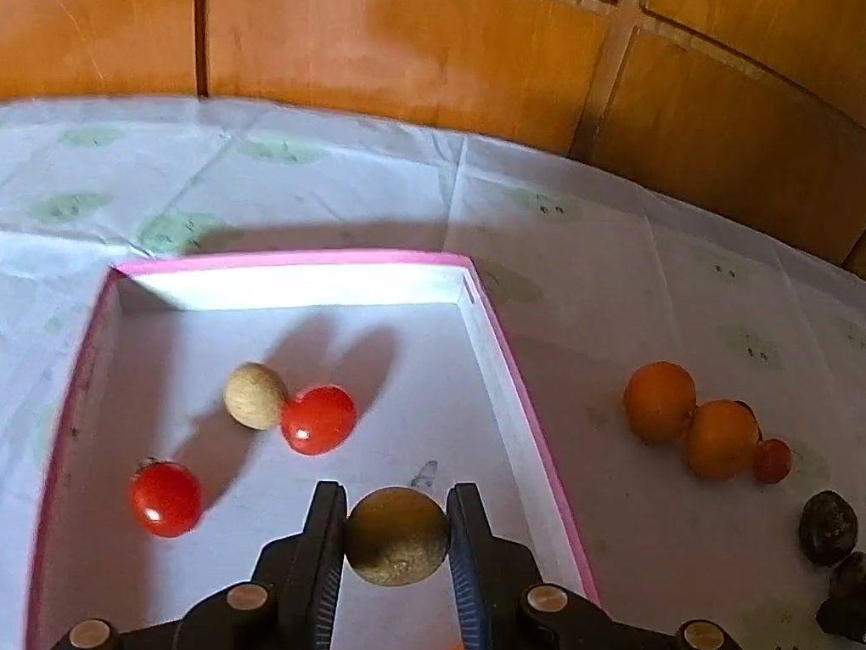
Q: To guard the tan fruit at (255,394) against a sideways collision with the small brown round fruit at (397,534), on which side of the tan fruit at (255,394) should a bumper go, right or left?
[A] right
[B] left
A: A
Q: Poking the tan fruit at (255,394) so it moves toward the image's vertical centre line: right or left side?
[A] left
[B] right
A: A
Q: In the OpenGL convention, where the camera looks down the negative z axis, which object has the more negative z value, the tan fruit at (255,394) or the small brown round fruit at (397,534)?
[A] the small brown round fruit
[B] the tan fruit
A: B
